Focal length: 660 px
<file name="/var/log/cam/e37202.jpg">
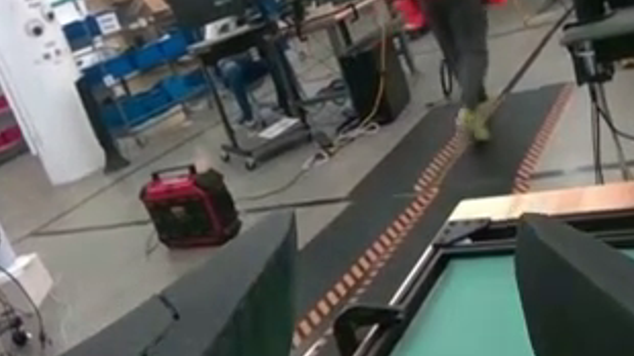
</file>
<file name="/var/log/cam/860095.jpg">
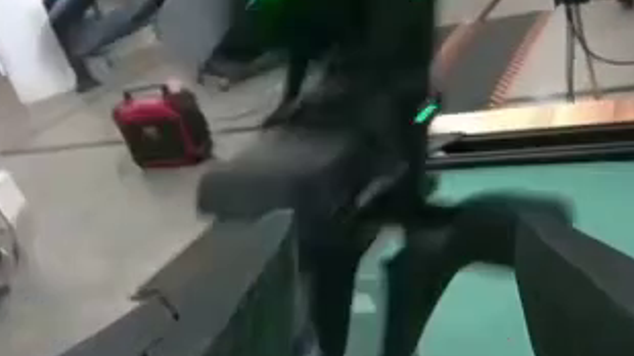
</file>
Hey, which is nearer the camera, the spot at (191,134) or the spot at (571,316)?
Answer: the spot at (571,316)
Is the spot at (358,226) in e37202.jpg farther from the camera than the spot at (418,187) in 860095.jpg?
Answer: yes
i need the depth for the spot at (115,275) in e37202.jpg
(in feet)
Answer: about 11.2 ft
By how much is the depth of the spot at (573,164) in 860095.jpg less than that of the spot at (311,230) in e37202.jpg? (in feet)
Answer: 7.5 ft
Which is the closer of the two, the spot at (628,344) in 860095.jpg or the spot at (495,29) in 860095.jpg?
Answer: the spot at (628,344) in 860095.jpg
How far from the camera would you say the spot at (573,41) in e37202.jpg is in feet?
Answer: about 3.5 ft
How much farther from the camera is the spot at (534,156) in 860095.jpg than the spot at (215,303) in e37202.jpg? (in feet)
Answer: 2.3 ft
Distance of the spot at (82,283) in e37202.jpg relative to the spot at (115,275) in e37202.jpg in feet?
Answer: about 0.7 ft
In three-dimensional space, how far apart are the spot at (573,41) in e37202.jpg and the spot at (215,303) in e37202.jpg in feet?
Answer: about 3.7 ft
